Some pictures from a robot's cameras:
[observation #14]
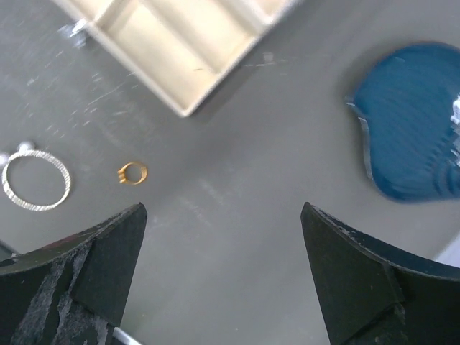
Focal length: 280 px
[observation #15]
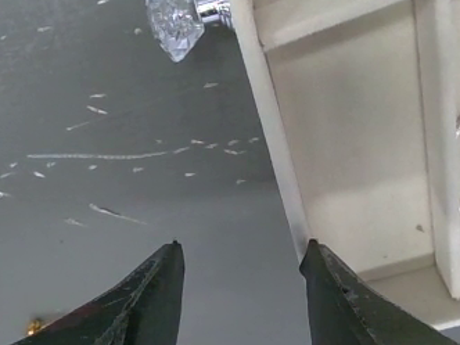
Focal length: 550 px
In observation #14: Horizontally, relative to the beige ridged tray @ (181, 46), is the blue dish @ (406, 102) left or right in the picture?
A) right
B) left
A
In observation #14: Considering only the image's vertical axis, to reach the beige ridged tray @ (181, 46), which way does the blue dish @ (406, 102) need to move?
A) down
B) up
B
